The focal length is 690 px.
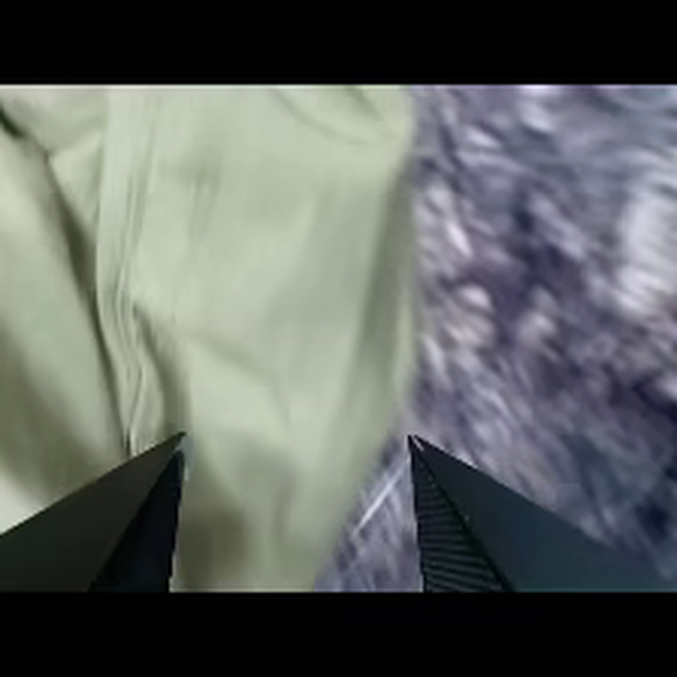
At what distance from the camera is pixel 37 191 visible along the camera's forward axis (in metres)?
0.23

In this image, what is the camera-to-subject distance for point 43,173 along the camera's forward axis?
0.23 metres

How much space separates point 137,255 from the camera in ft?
0.73

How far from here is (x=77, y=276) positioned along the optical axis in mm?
229

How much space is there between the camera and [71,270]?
22.9 cm

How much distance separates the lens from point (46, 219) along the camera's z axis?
228mm
